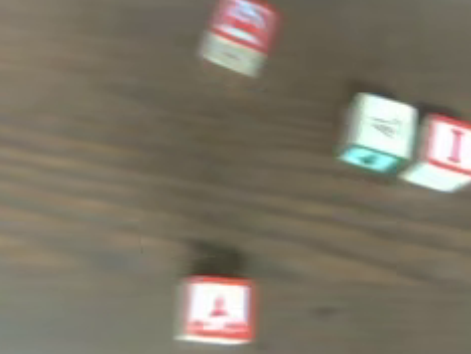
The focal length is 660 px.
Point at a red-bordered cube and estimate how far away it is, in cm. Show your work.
Pixel: (449, 159)
Endpoints: (437, 190), (456, 121)
Size in pixels = √((456 − 437)² + (190 − 121)²) = 72 px
Real size ≈ 4.0 cm
Distance = focal length × real size ÷ size in pixels = 660 × 4.0 ÷ 72 = 36.7 cm
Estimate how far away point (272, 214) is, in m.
0.364
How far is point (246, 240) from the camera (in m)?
0.359
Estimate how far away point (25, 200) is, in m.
0.355
